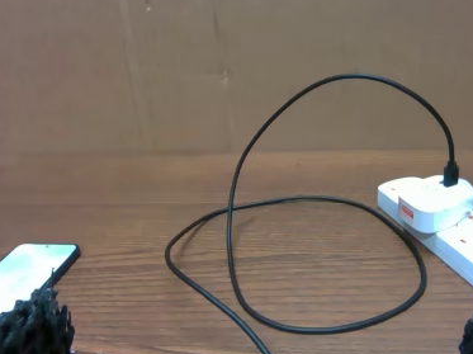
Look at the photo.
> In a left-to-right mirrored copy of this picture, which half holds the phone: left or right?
right
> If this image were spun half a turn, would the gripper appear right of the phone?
no
